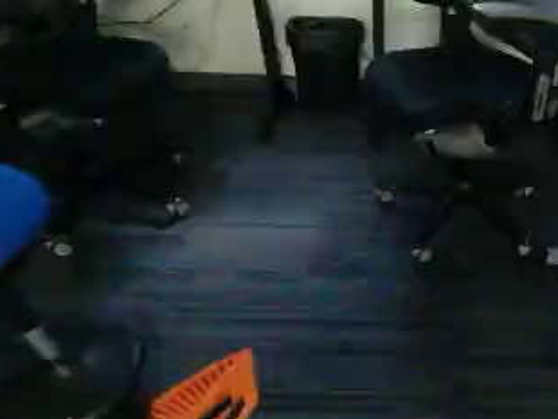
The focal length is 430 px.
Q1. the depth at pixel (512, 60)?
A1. Around 49.9 inches.

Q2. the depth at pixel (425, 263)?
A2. Around 54.3 inches.

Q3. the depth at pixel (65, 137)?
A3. Around 63.2 inches.

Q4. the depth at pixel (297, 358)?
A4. Around 46.4 inches.

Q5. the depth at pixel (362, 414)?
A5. Around 39.7 inches.

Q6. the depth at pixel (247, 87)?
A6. Around 105.5 inches.

